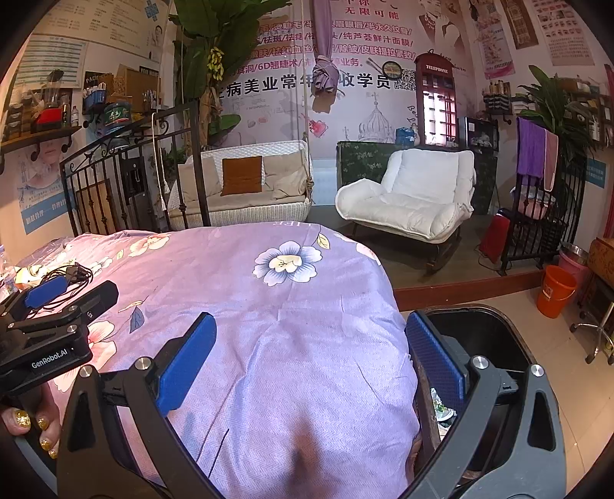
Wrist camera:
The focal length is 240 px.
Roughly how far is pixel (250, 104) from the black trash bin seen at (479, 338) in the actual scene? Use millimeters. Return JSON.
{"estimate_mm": 2853}
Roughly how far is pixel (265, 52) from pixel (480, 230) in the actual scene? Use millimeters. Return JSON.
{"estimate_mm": 2985}
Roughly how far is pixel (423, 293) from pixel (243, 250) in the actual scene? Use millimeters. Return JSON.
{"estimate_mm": 1021}
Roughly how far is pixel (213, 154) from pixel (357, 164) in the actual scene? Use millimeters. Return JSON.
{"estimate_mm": 1357}
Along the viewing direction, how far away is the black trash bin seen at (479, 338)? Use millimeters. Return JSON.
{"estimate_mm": 332}
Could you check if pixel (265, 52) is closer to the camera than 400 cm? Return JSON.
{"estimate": true}
